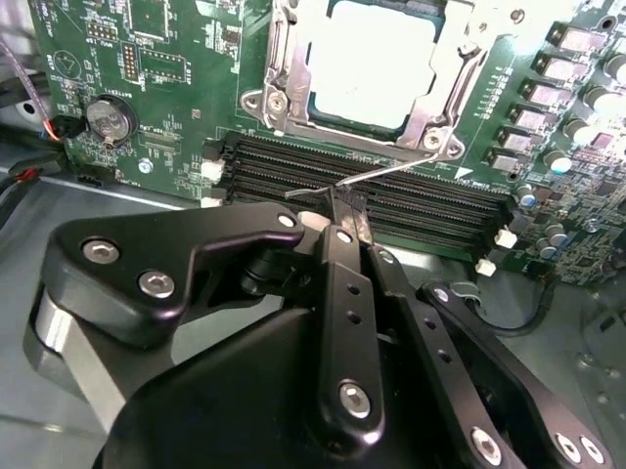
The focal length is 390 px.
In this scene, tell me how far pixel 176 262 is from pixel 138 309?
0.015 metres

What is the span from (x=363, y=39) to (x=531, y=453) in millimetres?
138

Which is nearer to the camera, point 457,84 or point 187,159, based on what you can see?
point 457,84

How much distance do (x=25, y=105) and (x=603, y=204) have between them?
0.985 feet

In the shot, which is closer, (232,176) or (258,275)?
(258,275)

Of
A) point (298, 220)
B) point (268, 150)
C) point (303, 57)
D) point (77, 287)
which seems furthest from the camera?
point (268, 150)

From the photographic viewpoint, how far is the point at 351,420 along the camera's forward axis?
0.197ft

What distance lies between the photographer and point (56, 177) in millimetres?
206

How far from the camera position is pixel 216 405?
0.199ft

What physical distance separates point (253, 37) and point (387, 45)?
0.054 metres

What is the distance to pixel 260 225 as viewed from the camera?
0.350ft

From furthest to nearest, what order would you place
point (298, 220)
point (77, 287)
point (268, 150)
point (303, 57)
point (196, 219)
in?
point (268, 150) → point (303, 57) → point (298, 220) → point (196, 219) → point (77, 287)

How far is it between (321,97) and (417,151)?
0.167ft

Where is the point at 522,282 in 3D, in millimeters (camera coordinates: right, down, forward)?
(119, 29, 217)

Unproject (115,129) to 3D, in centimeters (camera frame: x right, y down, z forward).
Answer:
(-9.4, -4.9, 18.4)

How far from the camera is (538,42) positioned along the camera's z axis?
0.475 feet

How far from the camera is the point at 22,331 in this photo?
0.470ft

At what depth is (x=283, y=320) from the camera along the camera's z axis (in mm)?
85

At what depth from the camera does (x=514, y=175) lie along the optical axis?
0.181 meters

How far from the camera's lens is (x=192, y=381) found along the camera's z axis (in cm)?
6.2

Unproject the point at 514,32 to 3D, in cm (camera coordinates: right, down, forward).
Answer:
(7.6, -7.4, 14.3)

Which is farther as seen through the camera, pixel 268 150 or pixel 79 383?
pixel 268 150

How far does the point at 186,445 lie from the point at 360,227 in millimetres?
98
